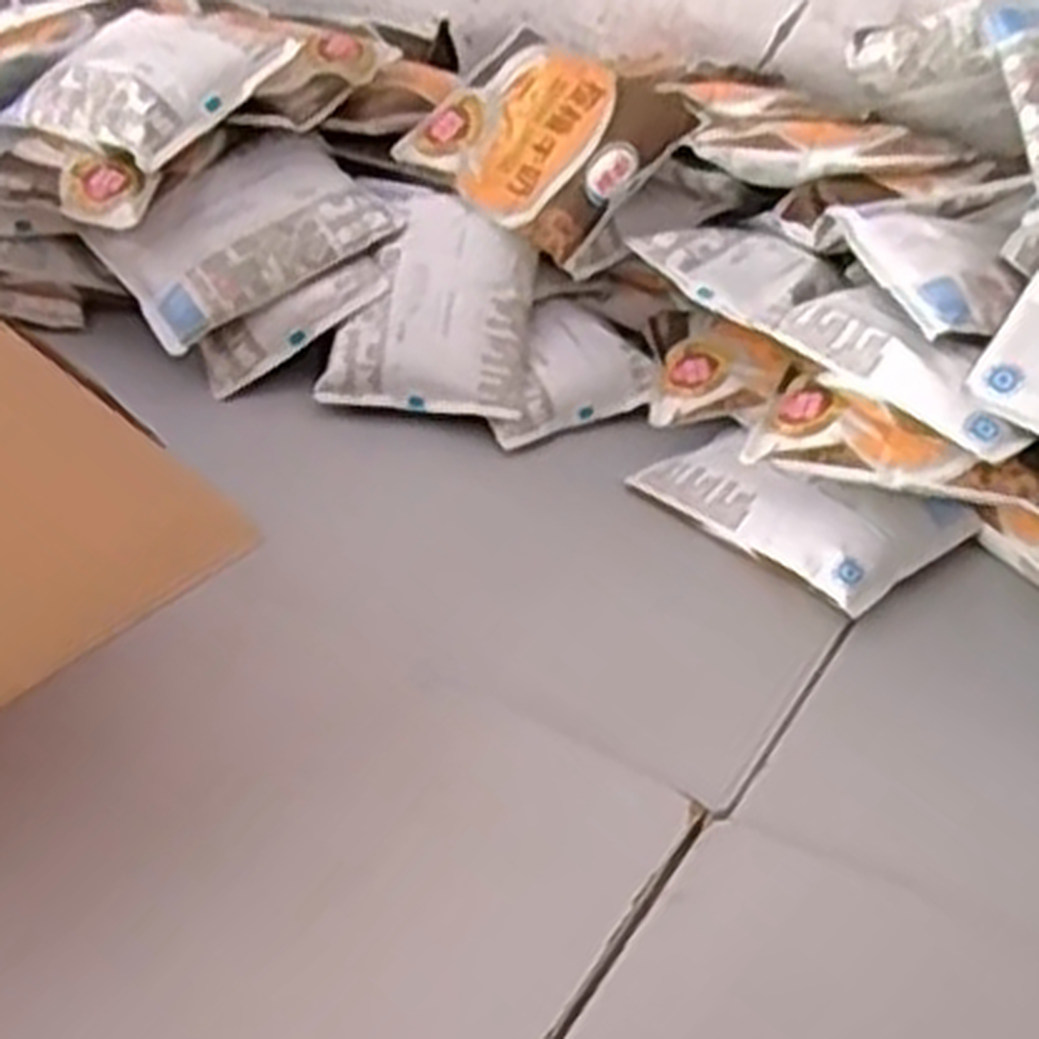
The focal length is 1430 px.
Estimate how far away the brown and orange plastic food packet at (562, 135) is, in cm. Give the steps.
Edges: (394, 155), (695, 118)
Actual size ≈ 14.6 cm
Apparent size = √((695 − 394)² + (155 − 118)²) = 303 px
Depth = focal length × actual size ÷ apparent size = 1430 × 14.6 ÷ 303 = 68.9 cm
